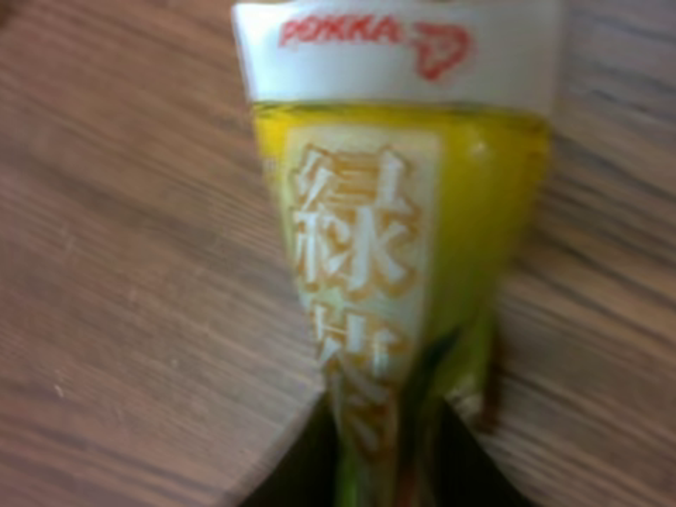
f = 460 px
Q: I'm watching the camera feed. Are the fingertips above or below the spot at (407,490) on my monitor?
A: above
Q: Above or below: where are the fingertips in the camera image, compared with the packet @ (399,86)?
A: below
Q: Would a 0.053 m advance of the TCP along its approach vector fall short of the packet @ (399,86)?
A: nope
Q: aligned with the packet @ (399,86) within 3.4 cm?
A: nope
